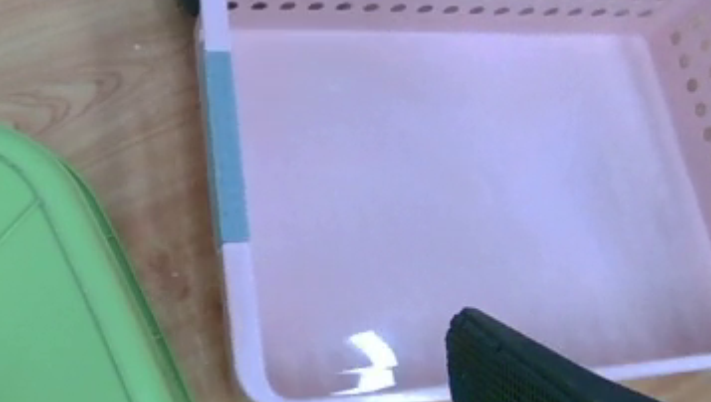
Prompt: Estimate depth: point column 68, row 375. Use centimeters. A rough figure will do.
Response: 29 cm

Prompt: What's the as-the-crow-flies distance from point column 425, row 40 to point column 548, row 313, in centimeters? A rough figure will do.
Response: 16 cm

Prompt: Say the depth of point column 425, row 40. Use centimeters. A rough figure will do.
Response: 48 cm

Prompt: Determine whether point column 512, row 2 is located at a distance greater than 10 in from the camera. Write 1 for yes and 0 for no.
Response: 1

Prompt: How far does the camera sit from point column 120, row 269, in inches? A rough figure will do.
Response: 12 in

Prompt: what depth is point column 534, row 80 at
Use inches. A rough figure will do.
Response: 20 in

